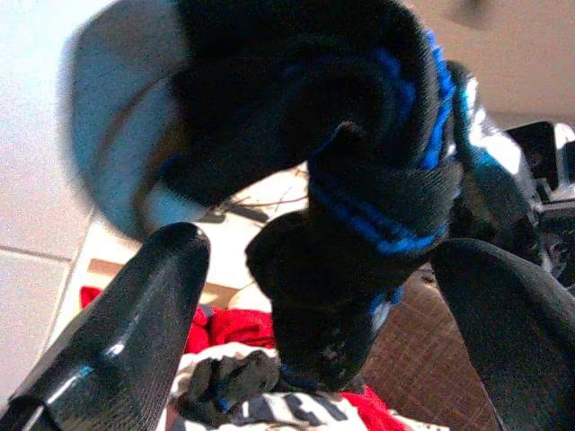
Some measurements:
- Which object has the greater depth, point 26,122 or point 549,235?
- point 26,122
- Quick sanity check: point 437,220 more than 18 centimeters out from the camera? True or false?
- false
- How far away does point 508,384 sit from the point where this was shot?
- around 7.4 centimeters
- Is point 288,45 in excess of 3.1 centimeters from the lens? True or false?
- true
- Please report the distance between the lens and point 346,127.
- around 7.7 centimeters
